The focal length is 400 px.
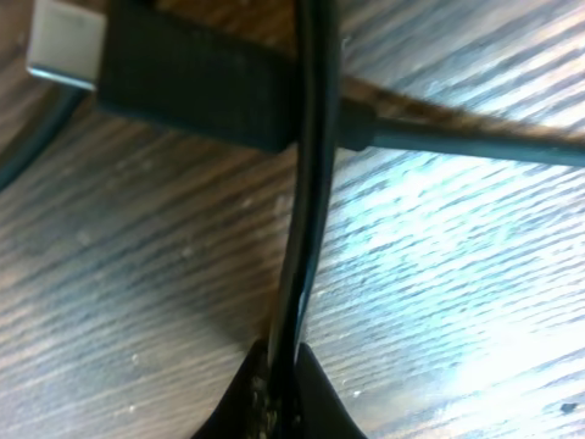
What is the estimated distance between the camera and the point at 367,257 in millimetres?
80

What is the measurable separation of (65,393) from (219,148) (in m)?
0.09

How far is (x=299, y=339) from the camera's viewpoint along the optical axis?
8.6 cm

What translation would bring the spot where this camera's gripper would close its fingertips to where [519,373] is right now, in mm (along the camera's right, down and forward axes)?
(63, 7, 10)

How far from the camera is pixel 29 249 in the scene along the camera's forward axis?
0.08m

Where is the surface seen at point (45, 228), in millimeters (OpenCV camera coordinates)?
(-47, 2, 75)

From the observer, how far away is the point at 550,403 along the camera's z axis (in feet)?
0.37

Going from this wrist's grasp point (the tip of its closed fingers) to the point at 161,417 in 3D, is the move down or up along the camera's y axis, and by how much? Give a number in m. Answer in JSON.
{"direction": "down", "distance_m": 0.025}

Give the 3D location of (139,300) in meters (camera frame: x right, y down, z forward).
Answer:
(-0.034, 0.018, 0.086)

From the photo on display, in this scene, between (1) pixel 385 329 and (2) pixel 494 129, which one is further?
(1) pixel 385 329

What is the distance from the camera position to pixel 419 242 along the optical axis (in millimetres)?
78

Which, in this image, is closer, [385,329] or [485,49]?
[485,49]

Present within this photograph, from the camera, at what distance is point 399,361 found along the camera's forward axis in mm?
101

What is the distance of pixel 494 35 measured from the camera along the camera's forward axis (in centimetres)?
5.6

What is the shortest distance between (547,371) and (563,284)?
0.03 m

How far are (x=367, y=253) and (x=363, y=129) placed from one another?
2.8 centimetres

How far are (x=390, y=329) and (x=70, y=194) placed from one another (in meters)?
0.07

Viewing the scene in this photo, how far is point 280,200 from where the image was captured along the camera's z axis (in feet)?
0.24

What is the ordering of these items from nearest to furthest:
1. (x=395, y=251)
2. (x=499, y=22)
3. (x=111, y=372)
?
(x=499, y=22), (x=395, y=251), (x=111, y=372)

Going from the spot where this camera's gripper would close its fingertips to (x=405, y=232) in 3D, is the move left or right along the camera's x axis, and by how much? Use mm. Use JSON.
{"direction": "right", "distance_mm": 24}

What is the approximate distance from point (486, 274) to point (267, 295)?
0.153ft

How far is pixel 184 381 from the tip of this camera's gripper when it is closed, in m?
0.03

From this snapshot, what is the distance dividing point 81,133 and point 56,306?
45 millimetres

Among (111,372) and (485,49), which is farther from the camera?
(111,372)

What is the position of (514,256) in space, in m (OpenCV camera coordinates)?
(0.045, 0.008, 0.081)

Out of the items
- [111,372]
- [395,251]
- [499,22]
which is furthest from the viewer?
[111,372]

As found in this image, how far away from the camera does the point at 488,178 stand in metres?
0.07
